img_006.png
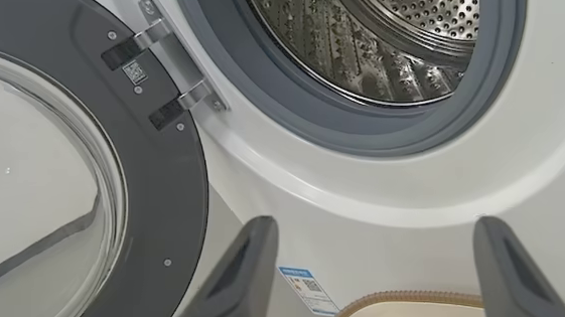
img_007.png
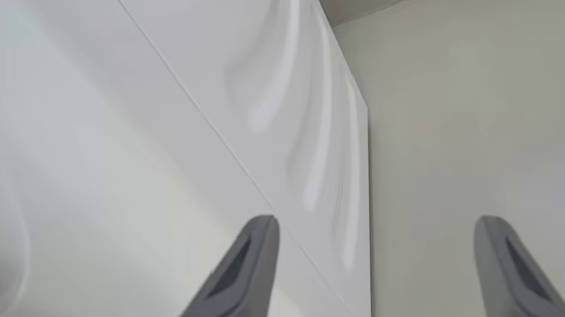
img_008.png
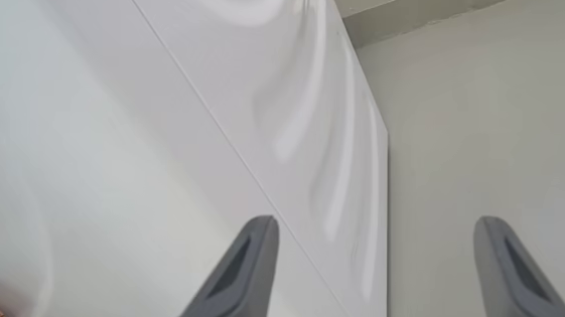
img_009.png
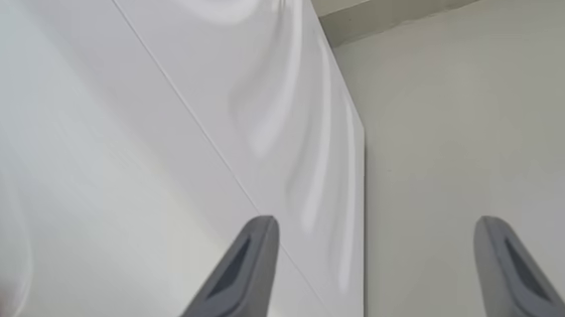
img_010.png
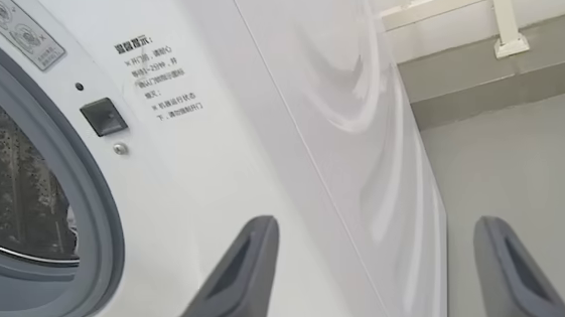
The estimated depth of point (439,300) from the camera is 22.0 inches.
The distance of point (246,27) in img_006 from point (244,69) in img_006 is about 1.9 inches.
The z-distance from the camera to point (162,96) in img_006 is 18.7 inches.
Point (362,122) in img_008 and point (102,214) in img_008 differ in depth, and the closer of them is point (102,214) in img_008.
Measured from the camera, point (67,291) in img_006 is 17.3 inches away.
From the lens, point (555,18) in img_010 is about 36.9 inches away.
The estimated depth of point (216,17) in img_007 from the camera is 12.9 inches.
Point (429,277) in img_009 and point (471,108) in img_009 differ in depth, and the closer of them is point (429,277) in img_009.
